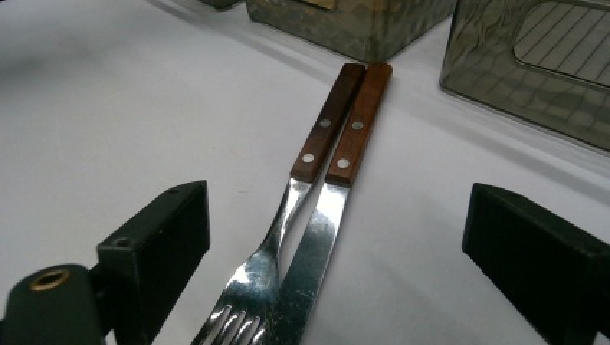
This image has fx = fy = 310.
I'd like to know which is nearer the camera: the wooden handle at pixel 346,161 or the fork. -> the fork
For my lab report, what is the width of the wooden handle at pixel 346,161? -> around 1.4 cm
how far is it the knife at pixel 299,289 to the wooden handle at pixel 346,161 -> around 6.4 cm
